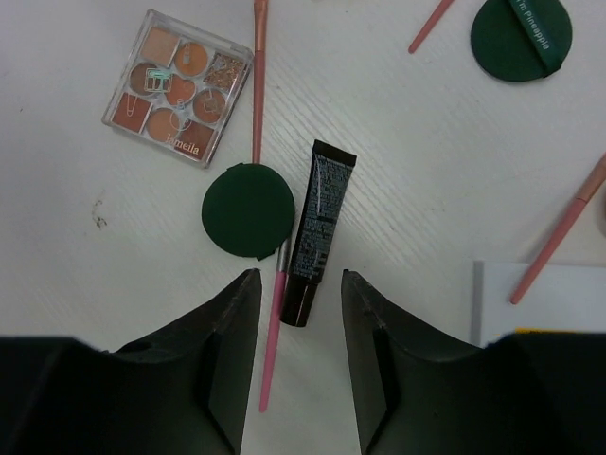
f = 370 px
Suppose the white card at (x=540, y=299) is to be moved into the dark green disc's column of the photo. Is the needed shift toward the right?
No

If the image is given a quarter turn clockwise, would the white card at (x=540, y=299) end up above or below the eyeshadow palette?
Below

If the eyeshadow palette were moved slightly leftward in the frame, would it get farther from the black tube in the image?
Yes

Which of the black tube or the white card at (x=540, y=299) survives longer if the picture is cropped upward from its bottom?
The black tube

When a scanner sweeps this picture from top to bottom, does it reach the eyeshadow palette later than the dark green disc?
No

